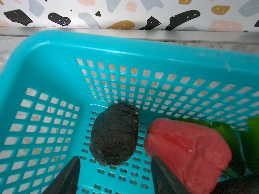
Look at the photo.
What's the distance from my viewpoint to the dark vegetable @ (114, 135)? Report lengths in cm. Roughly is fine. 12 centimeters
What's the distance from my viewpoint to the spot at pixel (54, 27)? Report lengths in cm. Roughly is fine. 25 centimeters
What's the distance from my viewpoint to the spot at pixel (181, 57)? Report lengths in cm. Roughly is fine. 9 centimeters
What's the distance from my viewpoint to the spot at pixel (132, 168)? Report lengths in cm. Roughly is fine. 16 centimeters
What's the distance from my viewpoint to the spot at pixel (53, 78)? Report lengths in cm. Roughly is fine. 11 centimeters
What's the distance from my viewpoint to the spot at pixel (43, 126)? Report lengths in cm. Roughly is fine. 12 centimeters
